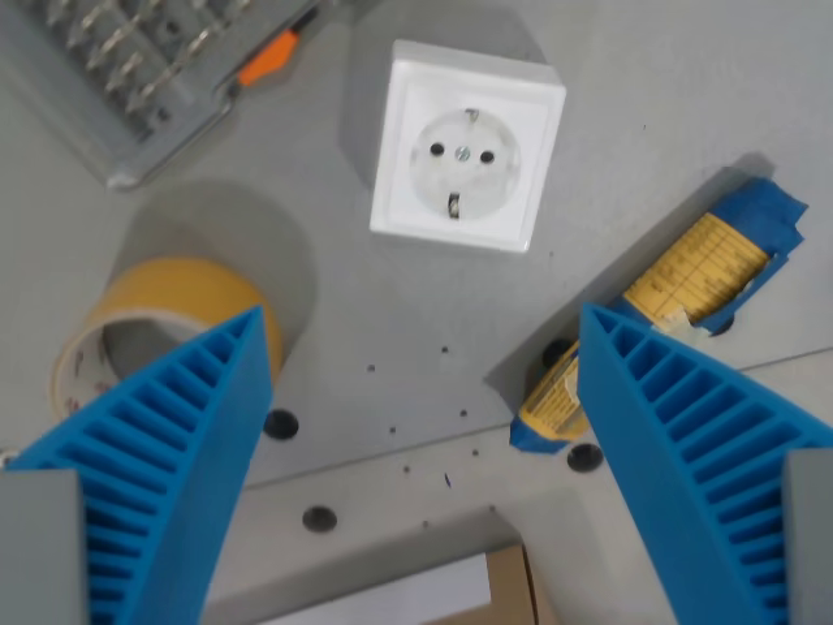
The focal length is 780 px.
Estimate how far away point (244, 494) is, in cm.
40.5
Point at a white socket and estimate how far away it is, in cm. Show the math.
Pixel: (473, 117)
Opposite edges: (455, 241), (482, 54)
Apparent size = √((482 − 455)² + (241 − 54)²) = 189 px
True size ≈ 7.1 cm
Distance from the camera = focal length × true size / apparent size = 780 × 7.1 / 189 = 29.3 cm
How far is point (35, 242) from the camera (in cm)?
34.2
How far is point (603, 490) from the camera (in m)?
0.406
